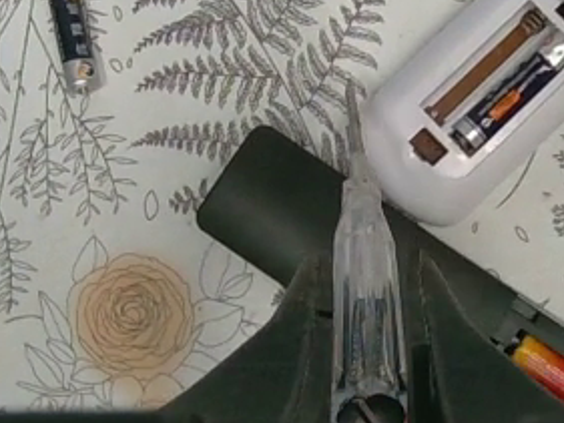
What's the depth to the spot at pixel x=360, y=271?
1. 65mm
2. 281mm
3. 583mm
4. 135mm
4
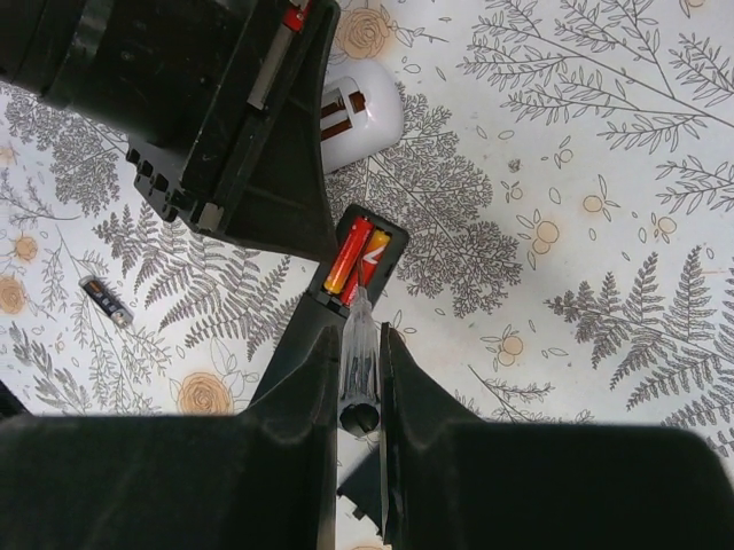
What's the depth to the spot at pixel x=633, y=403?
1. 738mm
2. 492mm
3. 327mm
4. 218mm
4
